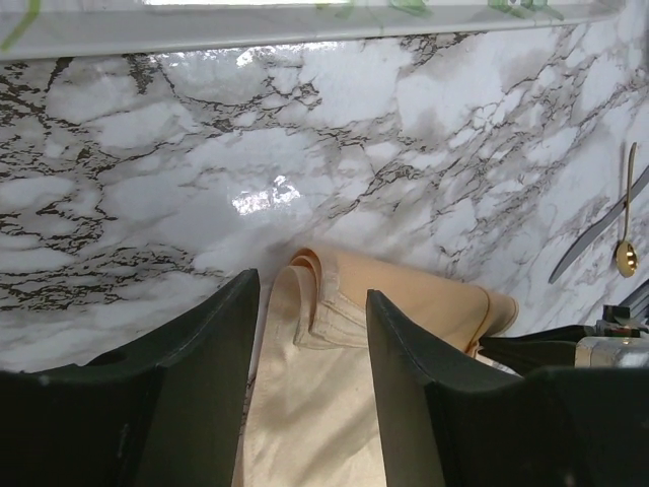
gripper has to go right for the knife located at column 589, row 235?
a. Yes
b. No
a. Yes
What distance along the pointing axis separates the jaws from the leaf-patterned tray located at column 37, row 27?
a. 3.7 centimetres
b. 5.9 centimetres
a. 3.7 centimetres
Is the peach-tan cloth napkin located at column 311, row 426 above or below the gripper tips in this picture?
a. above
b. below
b. below
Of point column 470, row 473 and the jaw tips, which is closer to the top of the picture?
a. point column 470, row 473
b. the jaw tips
b. the jaw tips
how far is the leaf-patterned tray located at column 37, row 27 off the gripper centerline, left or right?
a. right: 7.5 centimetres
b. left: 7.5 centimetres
b. left: 7.5 centimetres
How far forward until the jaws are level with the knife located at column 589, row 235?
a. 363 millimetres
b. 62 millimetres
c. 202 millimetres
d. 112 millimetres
c. 202 millimetres
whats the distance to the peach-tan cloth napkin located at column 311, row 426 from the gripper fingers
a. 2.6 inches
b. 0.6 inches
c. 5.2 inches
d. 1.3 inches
c. 5.2 inches
